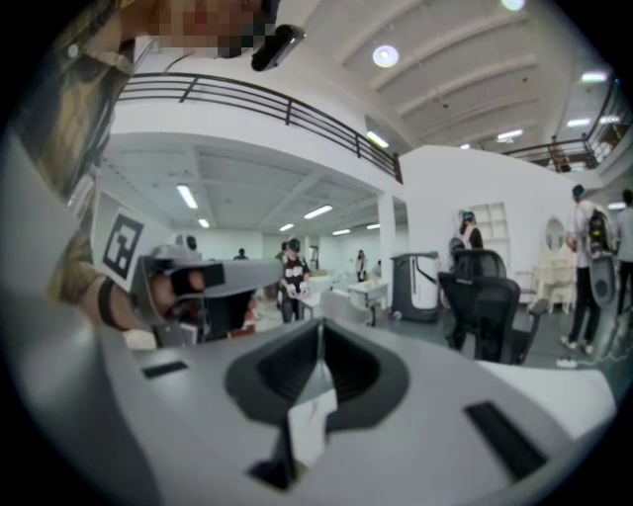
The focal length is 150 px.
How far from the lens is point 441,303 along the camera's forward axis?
200.5cm

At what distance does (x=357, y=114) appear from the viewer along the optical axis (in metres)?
2.898

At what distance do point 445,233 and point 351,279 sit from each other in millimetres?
3384

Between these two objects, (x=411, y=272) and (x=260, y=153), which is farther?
(x=411, y=272)

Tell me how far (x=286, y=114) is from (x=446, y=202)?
3233 mm

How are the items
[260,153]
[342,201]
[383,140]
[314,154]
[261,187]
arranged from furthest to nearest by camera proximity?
[383,140]
[342,201]
[261,187]
[314,154]
[260,153]

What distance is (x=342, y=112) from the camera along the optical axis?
8.607 ft

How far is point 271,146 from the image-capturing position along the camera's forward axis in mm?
1499

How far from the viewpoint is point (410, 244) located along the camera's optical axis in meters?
3.014

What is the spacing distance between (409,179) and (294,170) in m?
2.641

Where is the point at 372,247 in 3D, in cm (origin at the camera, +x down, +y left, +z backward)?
(0.2, -216.2, -598.4)

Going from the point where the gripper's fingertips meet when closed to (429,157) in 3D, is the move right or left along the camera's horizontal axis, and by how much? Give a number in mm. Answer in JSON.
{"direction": "right", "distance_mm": 2421}

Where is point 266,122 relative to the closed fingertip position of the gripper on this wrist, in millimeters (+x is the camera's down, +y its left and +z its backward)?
(-1621, 666, -1359)

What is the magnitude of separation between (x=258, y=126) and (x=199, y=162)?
1.074 metres

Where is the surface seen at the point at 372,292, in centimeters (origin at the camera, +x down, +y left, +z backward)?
(74.1, -86.1, -233.2)

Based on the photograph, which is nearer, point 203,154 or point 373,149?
point 203,154

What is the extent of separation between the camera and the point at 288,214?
4.629 m

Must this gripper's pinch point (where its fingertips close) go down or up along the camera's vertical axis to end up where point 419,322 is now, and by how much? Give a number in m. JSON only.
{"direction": "down", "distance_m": 1.024}

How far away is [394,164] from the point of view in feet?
10.975

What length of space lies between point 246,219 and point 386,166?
4562mm

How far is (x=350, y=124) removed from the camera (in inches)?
107.41

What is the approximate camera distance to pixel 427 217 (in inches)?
105.42

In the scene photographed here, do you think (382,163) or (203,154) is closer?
(203,154)

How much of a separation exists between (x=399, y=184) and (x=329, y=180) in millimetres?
1596

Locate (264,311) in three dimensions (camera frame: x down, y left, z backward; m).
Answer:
(1.556, 1.349, -3.292)

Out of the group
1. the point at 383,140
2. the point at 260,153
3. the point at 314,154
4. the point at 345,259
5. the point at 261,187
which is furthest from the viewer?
the point at 345,259

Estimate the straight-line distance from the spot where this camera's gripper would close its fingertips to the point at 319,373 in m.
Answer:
1.470
